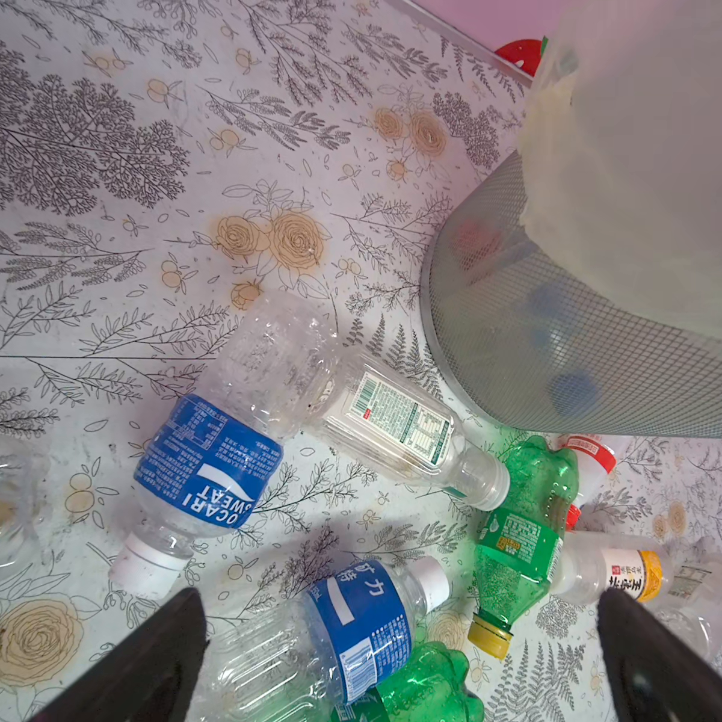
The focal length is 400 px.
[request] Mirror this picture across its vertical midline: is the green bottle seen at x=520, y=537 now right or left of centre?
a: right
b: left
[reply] b: left
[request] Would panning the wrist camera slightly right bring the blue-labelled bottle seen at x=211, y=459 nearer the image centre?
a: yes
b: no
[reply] b: no
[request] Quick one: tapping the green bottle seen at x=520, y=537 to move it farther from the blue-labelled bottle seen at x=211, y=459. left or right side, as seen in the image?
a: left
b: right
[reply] a: left
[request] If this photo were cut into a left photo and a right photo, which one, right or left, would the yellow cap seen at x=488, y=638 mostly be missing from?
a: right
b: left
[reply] b: left
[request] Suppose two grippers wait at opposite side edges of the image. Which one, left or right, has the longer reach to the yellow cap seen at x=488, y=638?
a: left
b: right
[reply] a: left
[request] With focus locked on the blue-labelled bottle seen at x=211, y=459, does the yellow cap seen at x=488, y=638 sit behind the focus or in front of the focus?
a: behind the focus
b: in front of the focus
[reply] a: behind the focus
